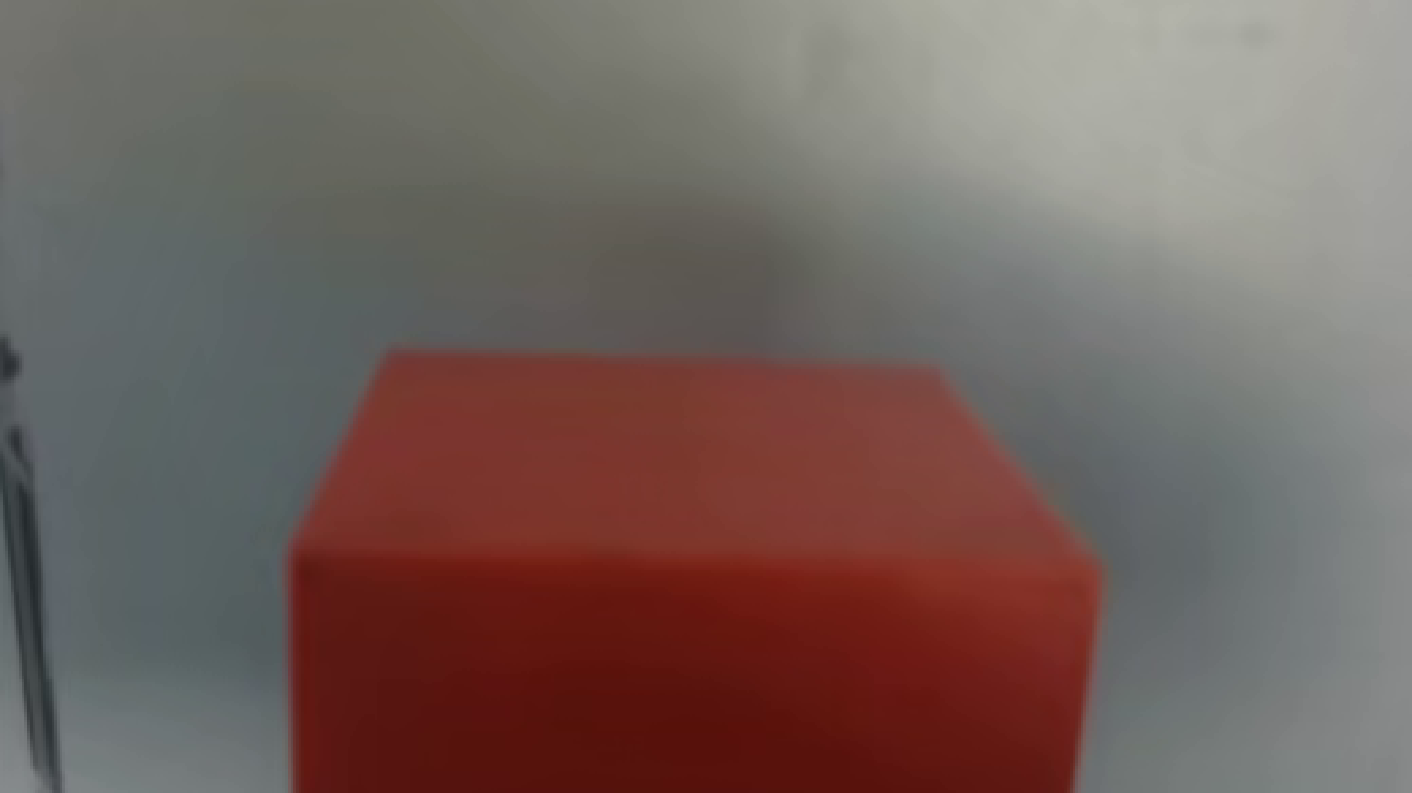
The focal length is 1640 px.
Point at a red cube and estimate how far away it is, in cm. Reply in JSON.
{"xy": [691, 658], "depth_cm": 8.0}
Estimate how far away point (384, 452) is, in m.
0.094
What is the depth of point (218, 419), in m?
0.149
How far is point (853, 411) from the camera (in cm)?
10.7
